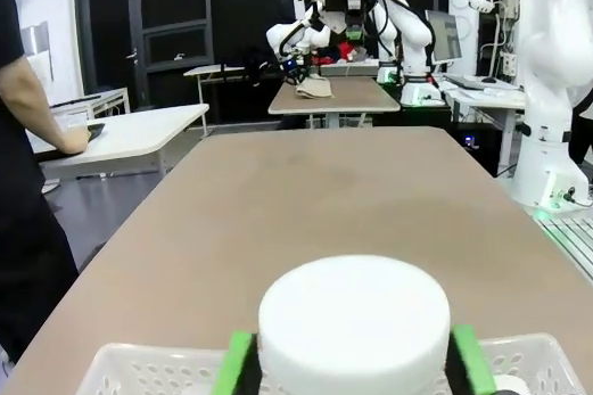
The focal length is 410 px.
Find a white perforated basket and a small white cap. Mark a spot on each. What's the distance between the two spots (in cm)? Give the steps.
White perforated basket: pixel (126, 375), depth ≈ 22.4 cm
Small white cap: pixel (354, 326), depth ≈ 10.2 cm
Offset across the image ≈ 16.1 cm
Depth offset = 22.4 - 10.2 = 12.2 cm
Distance = √(offset across the image² + depth offset²) = √(16.1² + 12.2²) = 20.2 cm
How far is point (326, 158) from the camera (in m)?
0.770
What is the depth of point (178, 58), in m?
4.190
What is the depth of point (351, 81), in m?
2.486
